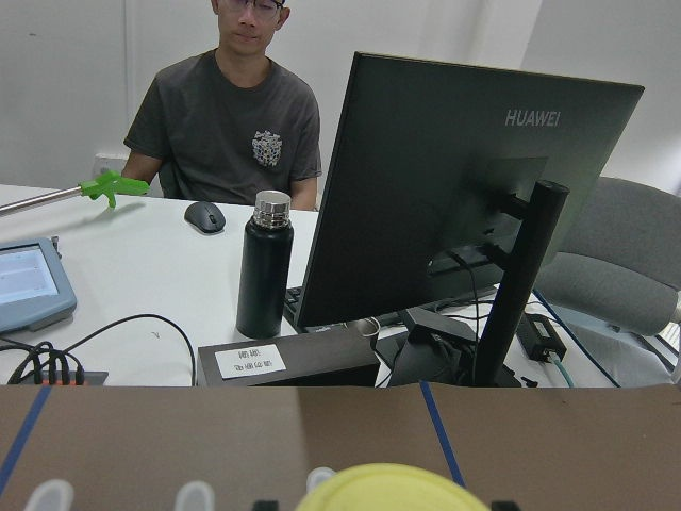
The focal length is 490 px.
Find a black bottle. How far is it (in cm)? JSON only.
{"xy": [268, 233], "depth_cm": 67.9}
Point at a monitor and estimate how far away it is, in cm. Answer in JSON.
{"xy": [445, 146], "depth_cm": 53.1}
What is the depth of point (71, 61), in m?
2.004
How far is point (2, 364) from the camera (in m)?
0.623
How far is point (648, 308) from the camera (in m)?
1.450
